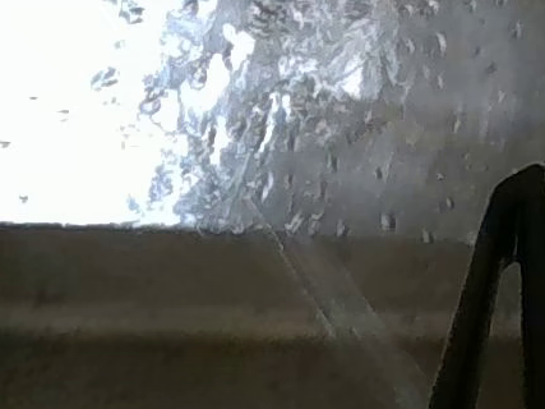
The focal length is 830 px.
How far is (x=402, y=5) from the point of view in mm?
390

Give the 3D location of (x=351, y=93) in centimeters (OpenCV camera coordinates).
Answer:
(3.9, -5.3, 40.4)

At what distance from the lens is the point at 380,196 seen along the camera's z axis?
426mm

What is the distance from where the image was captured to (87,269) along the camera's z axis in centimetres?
40.6

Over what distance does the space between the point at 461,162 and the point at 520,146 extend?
3.4 centimetres

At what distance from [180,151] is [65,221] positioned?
5.8 cm

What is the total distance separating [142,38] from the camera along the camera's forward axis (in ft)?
1.246

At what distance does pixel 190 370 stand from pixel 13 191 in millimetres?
109

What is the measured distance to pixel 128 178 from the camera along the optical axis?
39.9cm

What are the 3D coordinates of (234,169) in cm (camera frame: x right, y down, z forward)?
(-1.6, -1.6, 40.6)

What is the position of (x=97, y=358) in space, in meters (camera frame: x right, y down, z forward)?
(-0.075, 0.069, 0.394)

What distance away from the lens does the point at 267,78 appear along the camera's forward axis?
1.295 feet

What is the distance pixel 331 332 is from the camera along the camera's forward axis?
0.424 meters

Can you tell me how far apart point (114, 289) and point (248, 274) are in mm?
61

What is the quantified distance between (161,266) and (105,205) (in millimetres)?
38

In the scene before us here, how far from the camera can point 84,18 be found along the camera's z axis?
37.3 cm

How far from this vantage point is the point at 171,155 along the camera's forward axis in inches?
15.75

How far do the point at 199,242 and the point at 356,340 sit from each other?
0.092m
